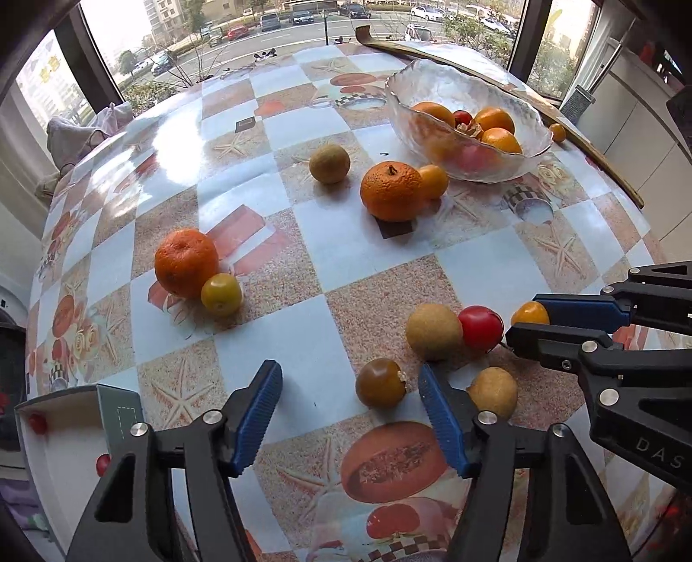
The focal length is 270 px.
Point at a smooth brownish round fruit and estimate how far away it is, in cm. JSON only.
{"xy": [380, 383], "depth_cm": 10.5}
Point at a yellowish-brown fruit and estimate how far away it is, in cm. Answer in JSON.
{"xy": [330, 162], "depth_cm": 15.0}
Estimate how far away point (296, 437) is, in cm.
11.4
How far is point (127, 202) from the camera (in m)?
0.180
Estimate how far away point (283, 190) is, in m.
0.168
